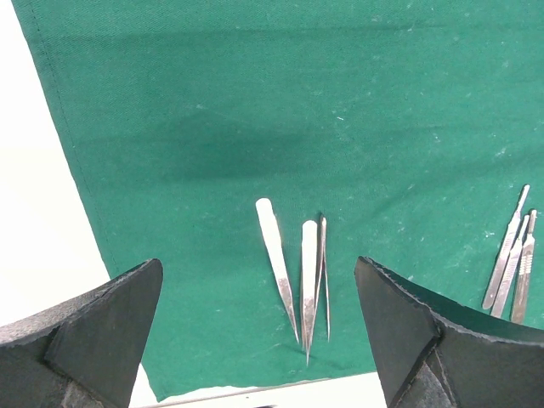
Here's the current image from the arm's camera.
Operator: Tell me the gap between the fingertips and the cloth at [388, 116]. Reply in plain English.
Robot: Approximately 12.4 centimetres.
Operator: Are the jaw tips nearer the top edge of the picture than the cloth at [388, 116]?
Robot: No.
